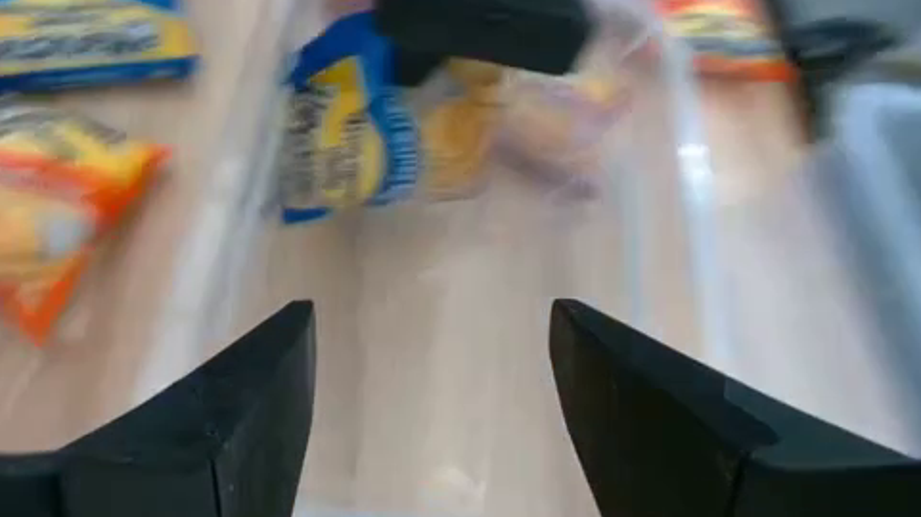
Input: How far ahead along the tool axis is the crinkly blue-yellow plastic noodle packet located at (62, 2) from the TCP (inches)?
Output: Roughly 10.9in
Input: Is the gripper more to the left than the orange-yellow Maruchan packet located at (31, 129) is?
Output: No
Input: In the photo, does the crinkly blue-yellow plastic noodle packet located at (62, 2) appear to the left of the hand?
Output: Yes
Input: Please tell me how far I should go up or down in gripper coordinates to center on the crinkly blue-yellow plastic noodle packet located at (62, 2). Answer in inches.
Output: Up 1.8in
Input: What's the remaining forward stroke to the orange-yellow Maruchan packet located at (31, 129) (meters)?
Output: Roughly 0.195m
